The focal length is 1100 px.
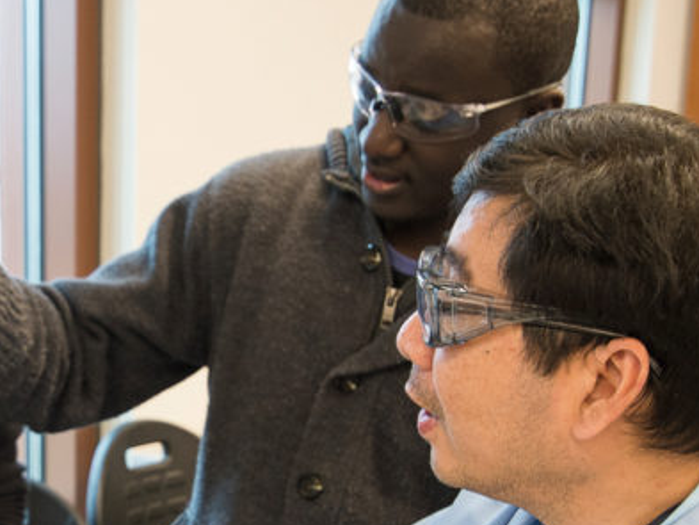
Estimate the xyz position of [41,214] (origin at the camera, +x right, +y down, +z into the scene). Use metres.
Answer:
(-0.73, -0.12, 2.58)

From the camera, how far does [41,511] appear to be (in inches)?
77.8

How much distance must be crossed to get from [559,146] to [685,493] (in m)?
0.34

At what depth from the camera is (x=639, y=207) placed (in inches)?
36.6

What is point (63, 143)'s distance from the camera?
2.48 m

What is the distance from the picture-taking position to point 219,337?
1502mm

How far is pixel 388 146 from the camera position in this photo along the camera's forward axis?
1371 mm

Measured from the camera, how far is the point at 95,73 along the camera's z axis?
8.16 feet

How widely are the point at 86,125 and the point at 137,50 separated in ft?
0.66

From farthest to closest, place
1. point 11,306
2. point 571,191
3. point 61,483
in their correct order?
point 61,483, point 11,306, point 571,191

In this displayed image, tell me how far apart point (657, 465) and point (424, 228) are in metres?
0.53

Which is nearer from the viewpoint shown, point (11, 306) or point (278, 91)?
point (11, 306)

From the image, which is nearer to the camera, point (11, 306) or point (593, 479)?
point (593, 479)

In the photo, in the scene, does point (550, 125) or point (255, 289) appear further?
point (255, 289)

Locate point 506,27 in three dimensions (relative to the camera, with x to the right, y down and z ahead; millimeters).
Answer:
(174, -265, 1340)

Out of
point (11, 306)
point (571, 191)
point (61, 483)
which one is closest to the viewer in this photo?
point (571, 191)

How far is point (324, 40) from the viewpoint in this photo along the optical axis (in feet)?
9.78

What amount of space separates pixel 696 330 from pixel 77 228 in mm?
1768

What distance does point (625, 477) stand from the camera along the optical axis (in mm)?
1015

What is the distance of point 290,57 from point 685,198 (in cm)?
205

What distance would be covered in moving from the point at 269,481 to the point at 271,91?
158 centimetres

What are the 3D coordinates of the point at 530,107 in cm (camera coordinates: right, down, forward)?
(21, -18, 139)

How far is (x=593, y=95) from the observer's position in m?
4.92
